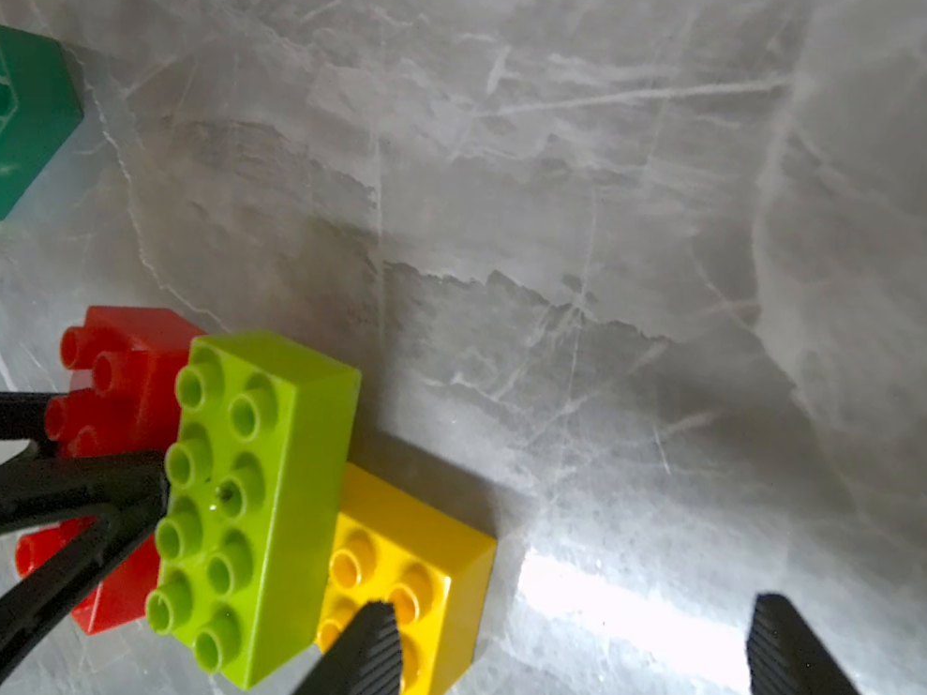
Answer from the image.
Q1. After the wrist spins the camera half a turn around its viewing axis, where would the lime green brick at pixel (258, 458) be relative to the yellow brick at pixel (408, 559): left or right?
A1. right

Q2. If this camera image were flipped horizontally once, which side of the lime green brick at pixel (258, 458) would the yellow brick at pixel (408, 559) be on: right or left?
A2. left

